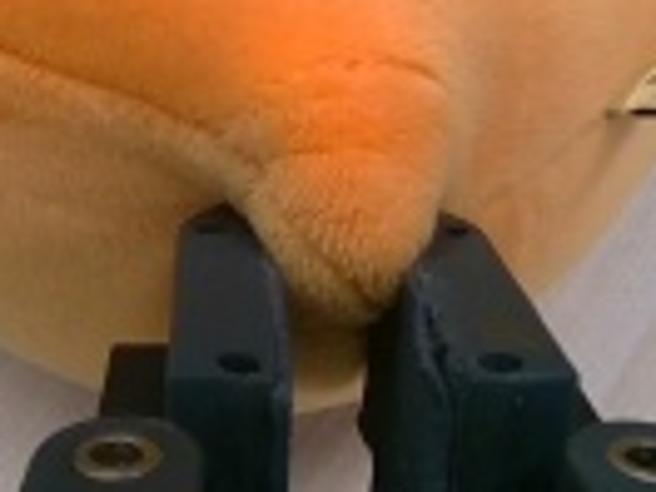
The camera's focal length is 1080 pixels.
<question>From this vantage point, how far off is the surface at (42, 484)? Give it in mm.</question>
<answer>I'd say 68mm.</answer>
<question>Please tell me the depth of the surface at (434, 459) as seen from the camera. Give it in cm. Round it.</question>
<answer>Maybe 8cm.</answer>
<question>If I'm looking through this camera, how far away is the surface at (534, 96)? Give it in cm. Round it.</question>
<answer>That's 10cm.</answer>
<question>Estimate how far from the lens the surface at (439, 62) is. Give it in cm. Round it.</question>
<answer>I'd say 9cm.</answer>
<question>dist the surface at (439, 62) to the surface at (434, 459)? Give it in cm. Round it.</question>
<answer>They're about 3cm apart.</answer>
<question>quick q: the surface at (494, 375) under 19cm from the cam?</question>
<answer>yes</answer>
